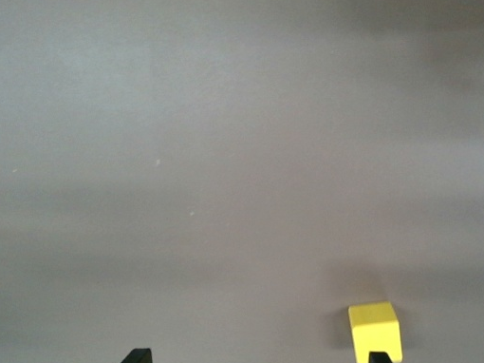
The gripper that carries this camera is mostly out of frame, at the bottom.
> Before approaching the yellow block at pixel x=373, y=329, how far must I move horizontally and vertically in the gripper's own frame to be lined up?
right: 10 centimetres / down: 7 centimetres
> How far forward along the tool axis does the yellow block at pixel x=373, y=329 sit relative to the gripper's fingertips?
22 centimetres
